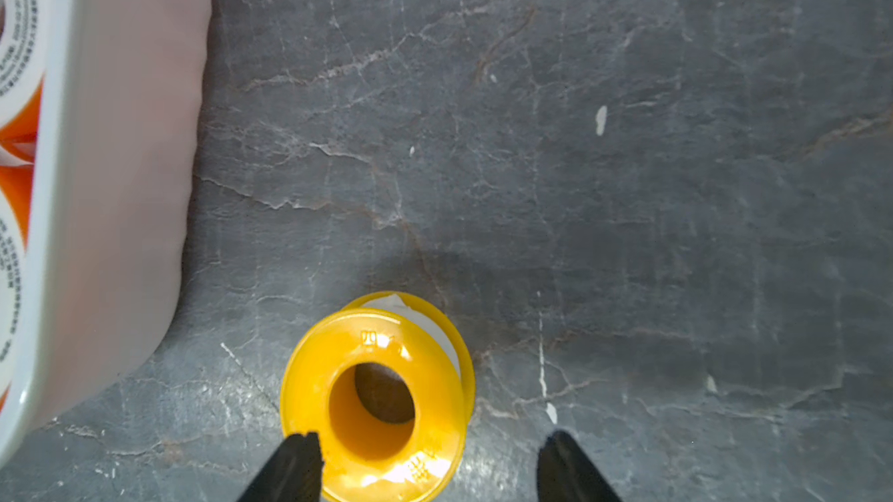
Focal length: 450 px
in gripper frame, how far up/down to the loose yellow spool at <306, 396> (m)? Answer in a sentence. It's 0.024 metres down.
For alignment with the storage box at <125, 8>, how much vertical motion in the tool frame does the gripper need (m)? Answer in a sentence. Move 0.077 metres up.
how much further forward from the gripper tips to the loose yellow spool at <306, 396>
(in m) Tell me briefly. About 0.034 metres, forward only.
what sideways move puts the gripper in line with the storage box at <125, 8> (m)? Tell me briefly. Looks like 0.082 metres to the left.
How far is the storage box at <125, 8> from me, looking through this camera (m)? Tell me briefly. Somewhere near 0.121 metres.
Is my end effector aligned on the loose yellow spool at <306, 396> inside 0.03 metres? no
